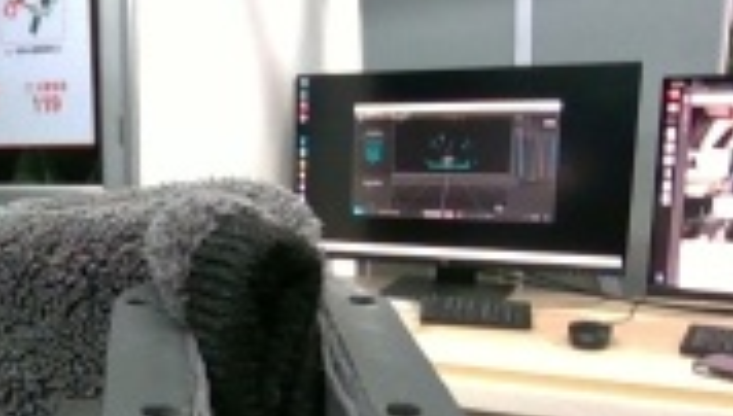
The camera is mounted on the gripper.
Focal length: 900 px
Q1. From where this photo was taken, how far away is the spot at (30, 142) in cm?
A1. 147cm

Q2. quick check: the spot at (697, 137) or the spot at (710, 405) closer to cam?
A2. the spot at (710, 405)

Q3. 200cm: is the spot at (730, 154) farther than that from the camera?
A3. no

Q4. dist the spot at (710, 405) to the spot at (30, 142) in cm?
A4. 109cm

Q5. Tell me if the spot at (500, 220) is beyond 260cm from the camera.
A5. no

